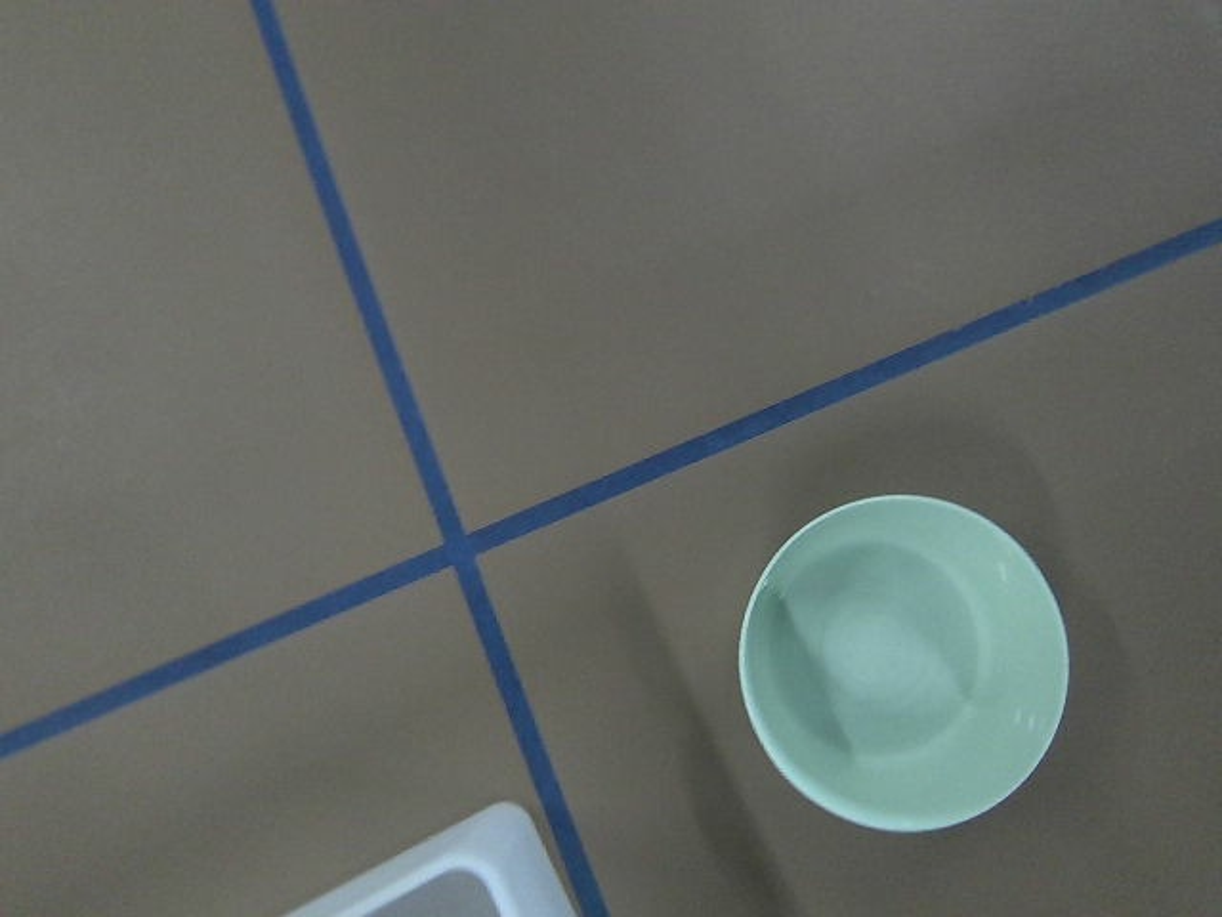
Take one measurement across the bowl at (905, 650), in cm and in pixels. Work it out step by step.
Physical size ≈ 12.3 cm
Edge pixels: (904, 495), (904, 830)
Apparent size = 830 − 495 = 335 px
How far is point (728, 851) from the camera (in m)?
0.361
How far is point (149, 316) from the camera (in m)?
0.397
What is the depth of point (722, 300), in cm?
38.7
